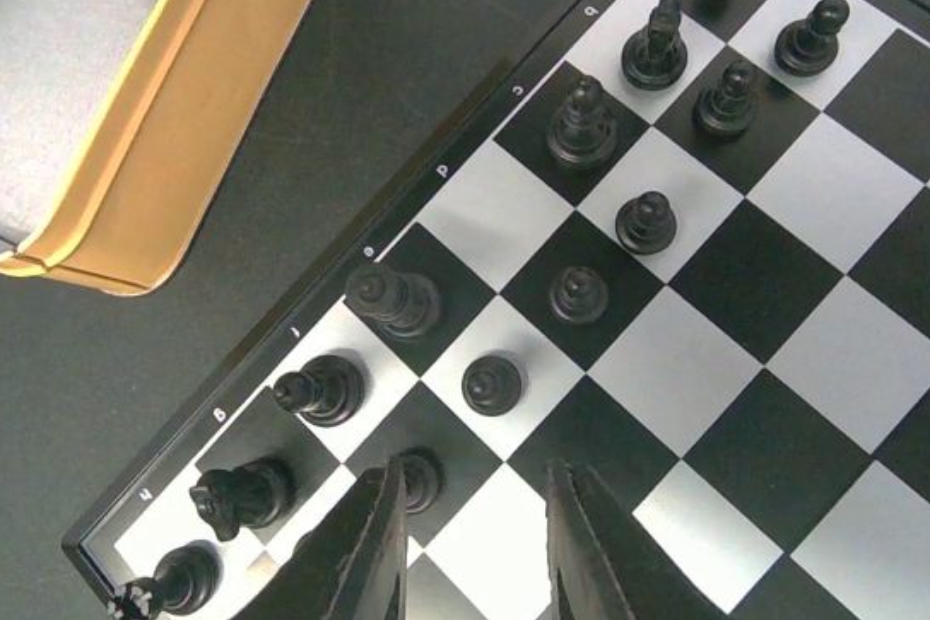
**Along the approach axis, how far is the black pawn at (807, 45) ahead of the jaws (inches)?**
4.4 inches.

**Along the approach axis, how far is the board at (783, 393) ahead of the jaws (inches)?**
2.6 inches.

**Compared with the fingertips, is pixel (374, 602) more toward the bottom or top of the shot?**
Bottom.

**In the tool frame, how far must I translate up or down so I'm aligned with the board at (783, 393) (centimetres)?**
Down by 2.9 centimetres.

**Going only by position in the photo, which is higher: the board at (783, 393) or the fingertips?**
The board at (783, 393).

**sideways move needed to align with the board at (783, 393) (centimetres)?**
Right by 7.8 centimetres.

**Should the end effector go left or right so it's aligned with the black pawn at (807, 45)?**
Right.

